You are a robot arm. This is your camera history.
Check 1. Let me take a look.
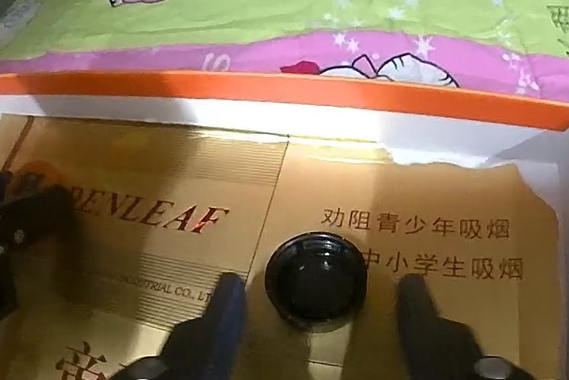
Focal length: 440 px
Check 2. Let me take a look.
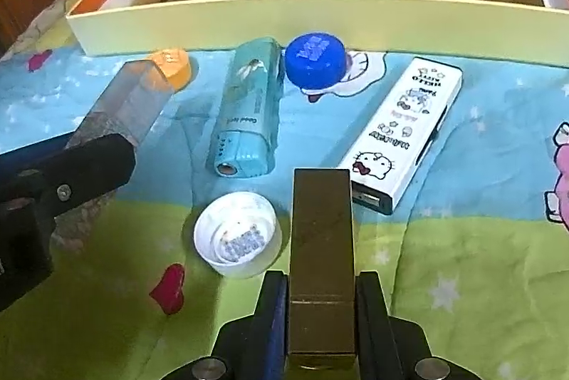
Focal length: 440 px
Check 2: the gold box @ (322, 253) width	0.7 inches.
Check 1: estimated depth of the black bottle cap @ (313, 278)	5.1 inches.
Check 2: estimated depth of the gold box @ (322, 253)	4.7 inches.
